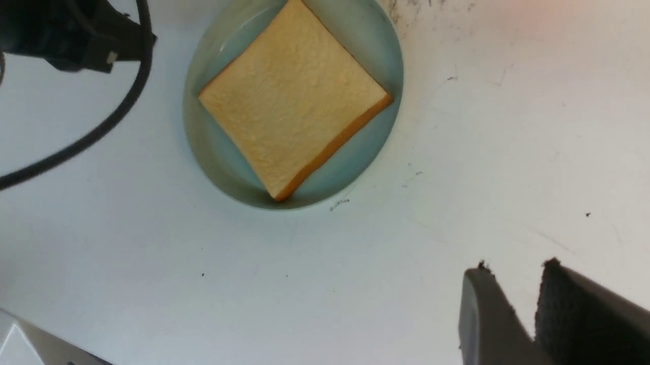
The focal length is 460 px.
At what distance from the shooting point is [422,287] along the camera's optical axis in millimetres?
320

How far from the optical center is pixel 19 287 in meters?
0.454

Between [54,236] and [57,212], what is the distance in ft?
0.076

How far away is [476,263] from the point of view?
0.310 metres

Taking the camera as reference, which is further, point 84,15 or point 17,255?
point 17,255

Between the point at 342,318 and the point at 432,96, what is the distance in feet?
0.574

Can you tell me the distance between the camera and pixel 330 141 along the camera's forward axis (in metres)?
0.334

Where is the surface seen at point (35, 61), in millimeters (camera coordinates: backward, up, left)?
(-484, 137, 314)

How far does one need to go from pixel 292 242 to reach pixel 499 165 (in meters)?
0.162

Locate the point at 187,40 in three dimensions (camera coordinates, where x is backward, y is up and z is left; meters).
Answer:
(-0.417, 0.136, 0.133)

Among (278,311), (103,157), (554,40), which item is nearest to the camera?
(554,40)

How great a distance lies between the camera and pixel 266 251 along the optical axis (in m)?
0.365

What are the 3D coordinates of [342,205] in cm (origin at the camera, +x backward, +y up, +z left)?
(-34.7, -1.1, -0.6)

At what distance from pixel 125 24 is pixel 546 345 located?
335mm

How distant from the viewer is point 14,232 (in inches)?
18.31

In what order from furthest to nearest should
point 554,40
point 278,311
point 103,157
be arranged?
point 103,157, point 278,311, point 554,40

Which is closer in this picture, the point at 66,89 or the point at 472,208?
the point at 472,208

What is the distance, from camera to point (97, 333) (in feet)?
1.361

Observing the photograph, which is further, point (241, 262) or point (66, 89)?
point (66, 89)

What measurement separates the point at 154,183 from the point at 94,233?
3.14 inches

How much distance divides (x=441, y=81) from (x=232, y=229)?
201mm

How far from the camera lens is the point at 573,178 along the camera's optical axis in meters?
0.295

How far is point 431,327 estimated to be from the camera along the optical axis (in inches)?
12.40
